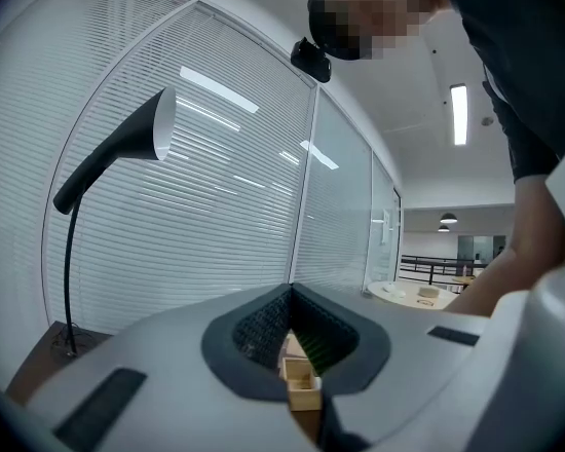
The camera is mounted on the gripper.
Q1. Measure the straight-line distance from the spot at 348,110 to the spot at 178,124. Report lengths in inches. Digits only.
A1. 59.7

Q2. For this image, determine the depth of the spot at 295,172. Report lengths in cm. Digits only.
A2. 81.6

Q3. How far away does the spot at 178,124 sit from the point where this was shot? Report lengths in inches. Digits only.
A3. 17.3

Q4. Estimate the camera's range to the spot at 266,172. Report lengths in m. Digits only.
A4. 0.700

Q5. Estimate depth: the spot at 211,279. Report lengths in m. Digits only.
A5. 0.576

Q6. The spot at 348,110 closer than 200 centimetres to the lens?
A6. Yes

